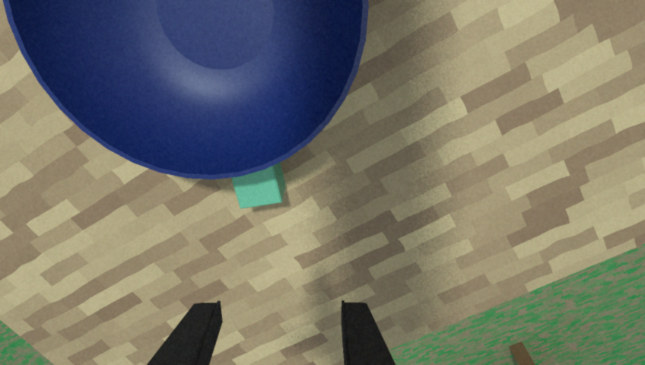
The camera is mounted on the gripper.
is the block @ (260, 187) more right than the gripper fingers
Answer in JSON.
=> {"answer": false}
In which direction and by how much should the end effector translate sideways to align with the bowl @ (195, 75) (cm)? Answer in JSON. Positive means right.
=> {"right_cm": -7.3}
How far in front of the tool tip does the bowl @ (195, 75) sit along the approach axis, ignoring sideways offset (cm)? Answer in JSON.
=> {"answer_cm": 19.2}
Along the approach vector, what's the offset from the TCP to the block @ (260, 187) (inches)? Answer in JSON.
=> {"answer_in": 6.7}
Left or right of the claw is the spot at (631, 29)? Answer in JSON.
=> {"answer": "right"}
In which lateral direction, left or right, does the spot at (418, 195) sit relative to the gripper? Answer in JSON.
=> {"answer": "right"}
